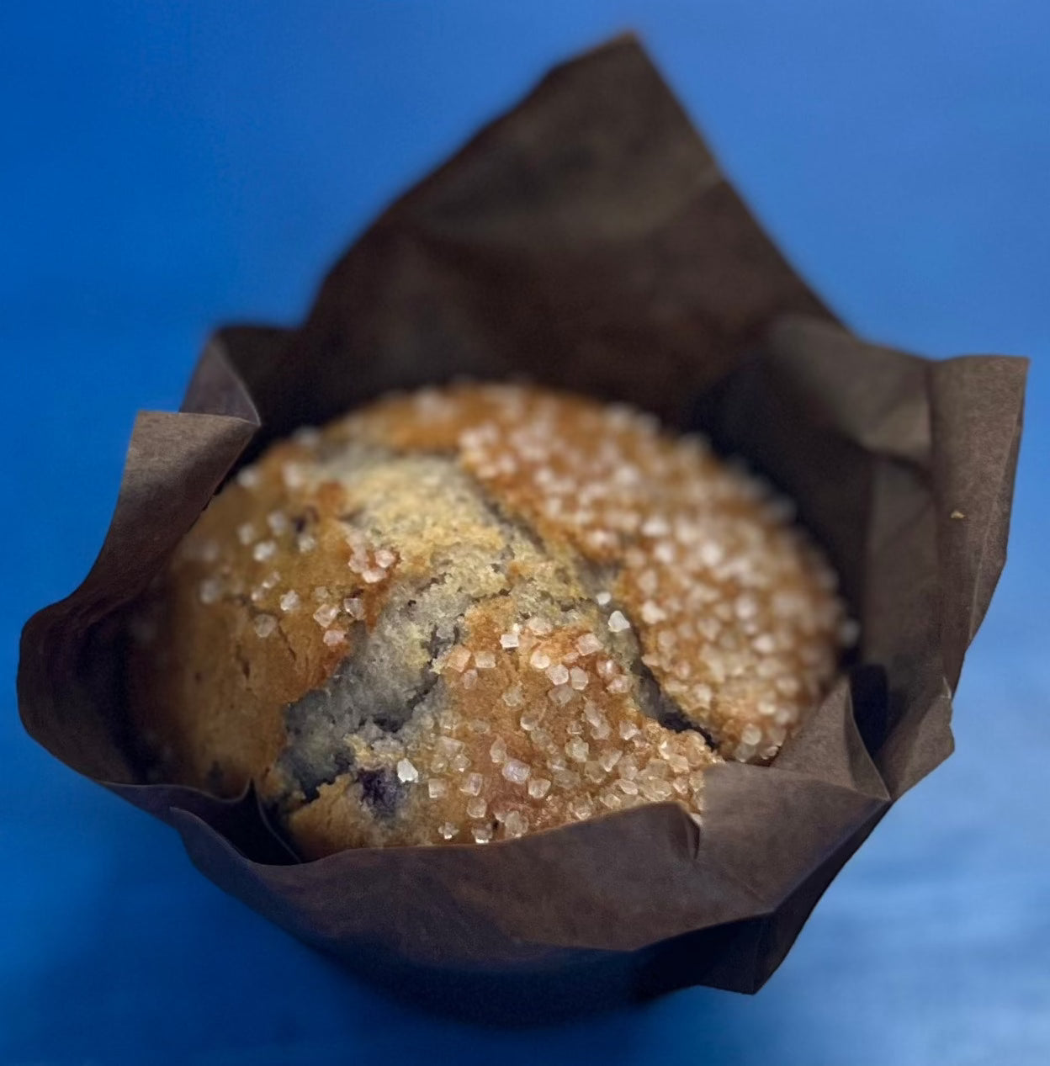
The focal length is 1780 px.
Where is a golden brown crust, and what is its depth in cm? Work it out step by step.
Position in the image: (481, 621)
Opposite edges: (135, 658), (833, 589)
Size in the image = sqrt((833 - 135)^2 + (658 - 589)^2) = 701 px
True size: about 7.2 cm
Depth = focal length * true size / size in the image = 1780 * 7.2 / 701 = 18.3 cm
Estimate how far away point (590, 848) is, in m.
0.15
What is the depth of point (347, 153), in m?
0.25
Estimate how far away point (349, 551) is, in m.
0.18
